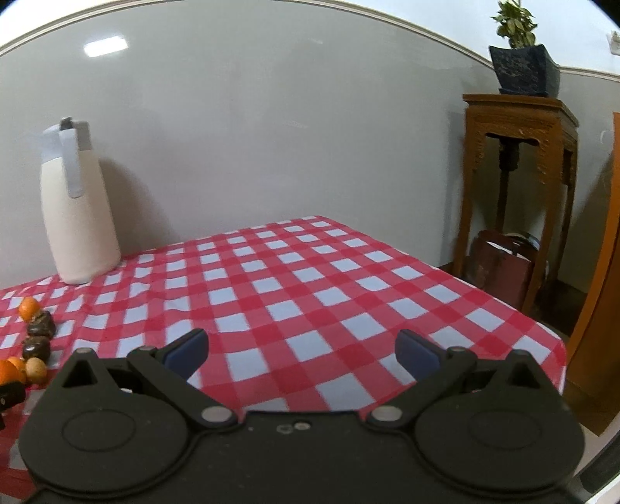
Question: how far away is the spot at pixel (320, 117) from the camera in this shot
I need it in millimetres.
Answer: I'd estimate 588 mm.

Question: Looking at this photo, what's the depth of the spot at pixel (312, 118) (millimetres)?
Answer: 583 mm from the camera.

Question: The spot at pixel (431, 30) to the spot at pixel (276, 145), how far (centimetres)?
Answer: Close to 64.1 cm.

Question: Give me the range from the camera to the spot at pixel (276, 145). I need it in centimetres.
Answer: Somewhere near 57.2 cm.

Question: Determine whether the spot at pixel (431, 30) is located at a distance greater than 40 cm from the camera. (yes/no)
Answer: Yes.

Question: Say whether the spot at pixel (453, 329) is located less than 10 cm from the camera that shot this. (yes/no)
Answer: No.

